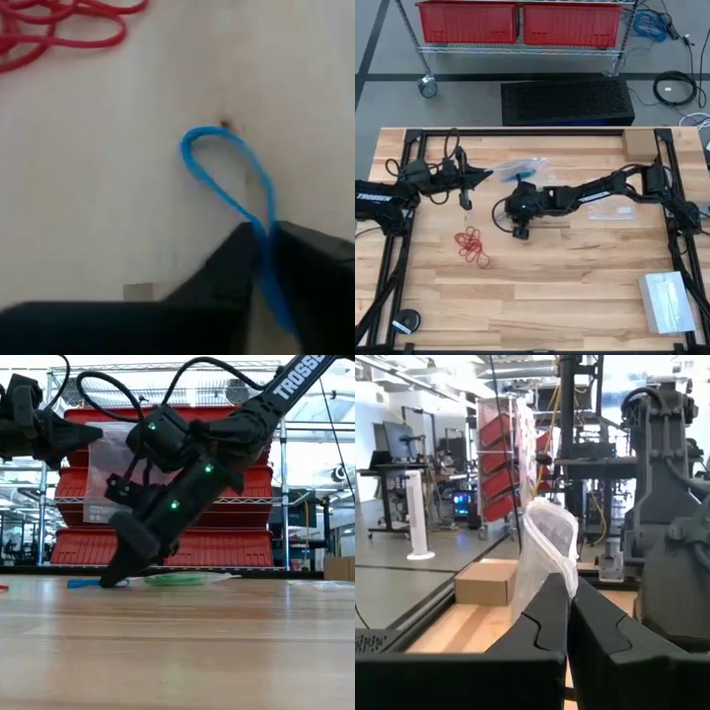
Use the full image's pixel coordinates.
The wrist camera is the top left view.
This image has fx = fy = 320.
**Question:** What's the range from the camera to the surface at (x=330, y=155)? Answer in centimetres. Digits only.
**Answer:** 11

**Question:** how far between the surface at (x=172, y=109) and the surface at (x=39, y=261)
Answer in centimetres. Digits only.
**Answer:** 7

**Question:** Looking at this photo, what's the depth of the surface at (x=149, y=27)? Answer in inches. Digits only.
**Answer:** 6

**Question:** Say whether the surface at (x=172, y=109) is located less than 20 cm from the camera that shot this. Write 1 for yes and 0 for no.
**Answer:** 1

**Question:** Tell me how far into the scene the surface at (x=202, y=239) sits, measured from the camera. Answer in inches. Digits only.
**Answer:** 4

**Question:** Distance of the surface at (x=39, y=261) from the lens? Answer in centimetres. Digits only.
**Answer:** 11

